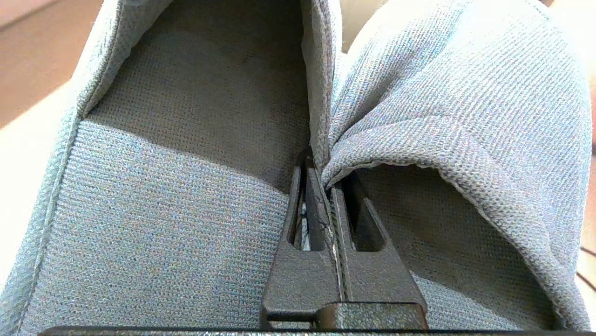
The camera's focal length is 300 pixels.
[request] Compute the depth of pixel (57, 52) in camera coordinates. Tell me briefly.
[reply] Close to 95.0 cm.
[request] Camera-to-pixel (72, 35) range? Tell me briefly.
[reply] The depth is 99.3 cm.
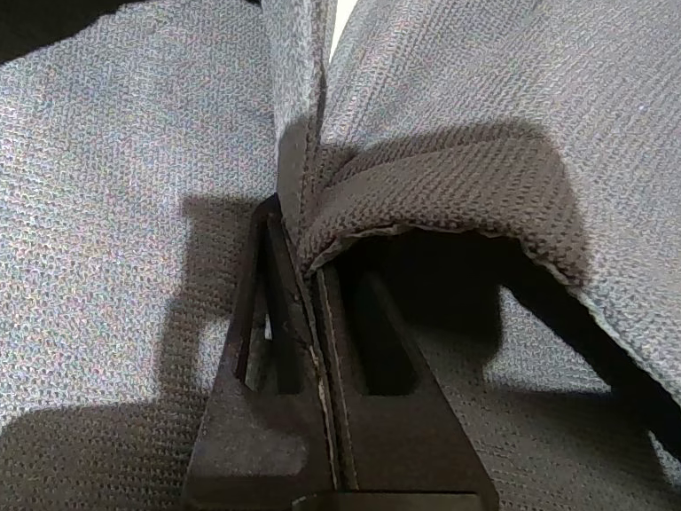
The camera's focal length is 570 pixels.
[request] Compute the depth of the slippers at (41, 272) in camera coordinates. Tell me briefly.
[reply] Close to 9.1 cm.
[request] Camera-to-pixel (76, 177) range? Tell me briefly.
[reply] The depth is 9.9 cm.
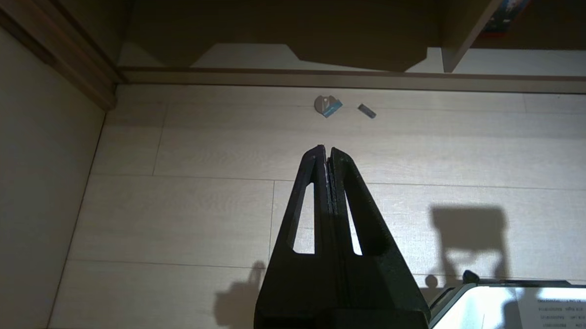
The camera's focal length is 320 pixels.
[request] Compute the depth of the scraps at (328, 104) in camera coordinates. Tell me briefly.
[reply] Close to 77.7 cm.
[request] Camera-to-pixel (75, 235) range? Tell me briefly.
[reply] The depth is 70.0 cm.
